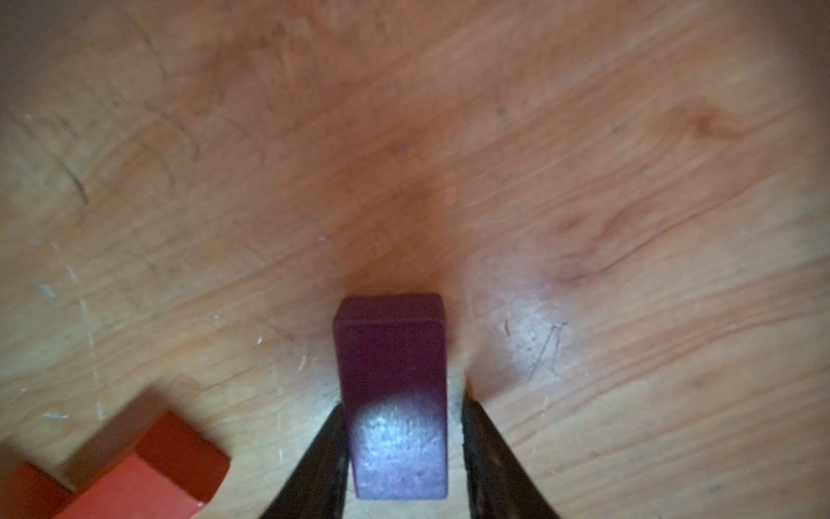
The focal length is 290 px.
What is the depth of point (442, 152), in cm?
7.7
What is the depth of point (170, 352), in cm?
9.6
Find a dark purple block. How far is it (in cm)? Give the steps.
Position in the image: (390, 341)
Opposite edges: (342, 400), (446, 395)
Span in pixels = sqrt((446 - 342)**2 + (400 - 395)**2) = 104 px
Real span ~ 2.8 cm
Distance = focal length * real span / span in pixels = 290 * 2.8 / 104 = 7.8 cm
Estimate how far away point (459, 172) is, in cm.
7.8
